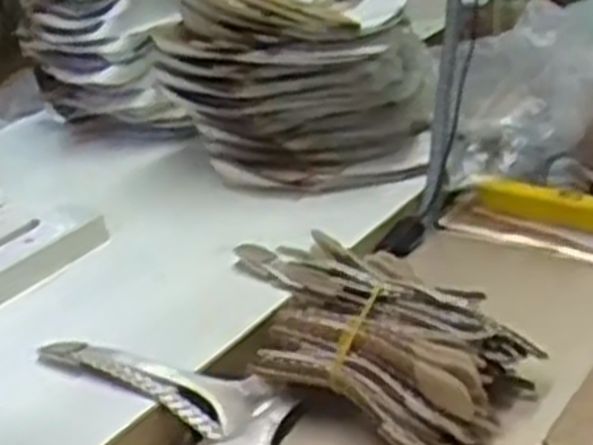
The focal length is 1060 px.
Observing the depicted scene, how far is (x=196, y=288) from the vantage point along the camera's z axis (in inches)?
34.59

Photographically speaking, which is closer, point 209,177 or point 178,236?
point 178,236

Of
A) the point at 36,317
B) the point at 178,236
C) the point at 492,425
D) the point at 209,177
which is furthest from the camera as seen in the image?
the point at 209,177

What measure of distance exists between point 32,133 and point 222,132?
288 mm

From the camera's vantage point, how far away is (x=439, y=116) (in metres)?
1.055

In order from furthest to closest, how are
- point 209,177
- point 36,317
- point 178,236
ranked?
point 209,177
point 178,236
point 36,317

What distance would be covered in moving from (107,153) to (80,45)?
12.8 centimetres

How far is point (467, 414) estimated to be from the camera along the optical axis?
68.9cm

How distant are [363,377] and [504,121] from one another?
0.418 metres

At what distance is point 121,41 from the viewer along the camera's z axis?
3.653ft

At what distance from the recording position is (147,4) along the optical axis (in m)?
1.117

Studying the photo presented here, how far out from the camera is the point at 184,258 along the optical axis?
3.056ft

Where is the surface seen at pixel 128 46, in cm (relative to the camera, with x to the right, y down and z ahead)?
(-17.8, -18.6, 111.4)

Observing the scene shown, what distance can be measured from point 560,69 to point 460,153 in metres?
0.128

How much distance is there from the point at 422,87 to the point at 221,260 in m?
0.320

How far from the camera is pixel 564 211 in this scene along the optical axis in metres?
0.998

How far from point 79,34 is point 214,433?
54.1 centimetres

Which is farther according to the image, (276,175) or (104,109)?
(104,109)

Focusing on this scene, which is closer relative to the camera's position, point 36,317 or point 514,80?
point 36,317

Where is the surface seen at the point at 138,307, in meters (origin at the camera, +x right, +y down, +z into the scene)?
(-0.129, 0.069, 0.857)

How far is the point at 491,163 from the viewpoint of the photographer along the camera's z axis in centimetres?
102.5

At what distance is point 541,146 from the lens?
1.056m

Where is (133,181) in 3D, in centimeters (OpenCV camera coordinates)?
(-16.5, -4.2, 106.6)
